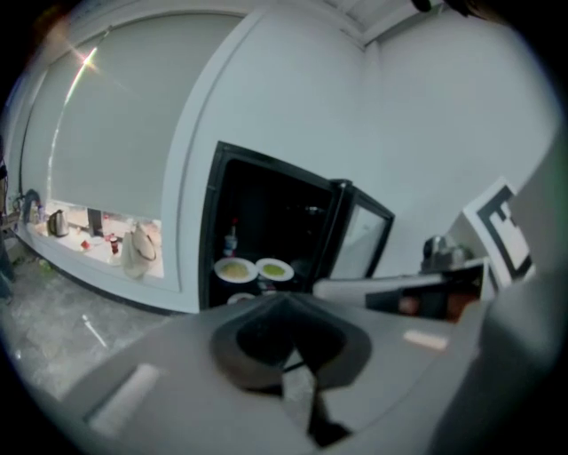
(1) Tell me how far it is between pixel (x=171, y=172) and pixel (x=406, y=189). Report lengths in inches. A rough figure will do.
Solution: 44 inches
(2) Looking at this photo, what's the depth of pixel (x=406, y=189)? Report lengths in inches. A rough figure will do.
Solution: 19 inches
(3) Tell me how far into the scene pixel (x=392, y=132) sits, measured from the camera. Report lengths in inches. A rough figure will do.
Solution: 21 inches
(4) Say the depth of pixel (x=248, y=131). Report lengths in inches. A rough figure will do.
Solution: 22 inches
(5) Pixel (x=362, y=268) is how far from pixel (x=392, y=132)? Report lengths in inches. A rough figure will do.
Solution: 30 inches
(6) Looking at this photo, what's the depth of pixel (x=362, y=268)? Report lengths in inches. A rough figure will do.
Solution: 22 inches
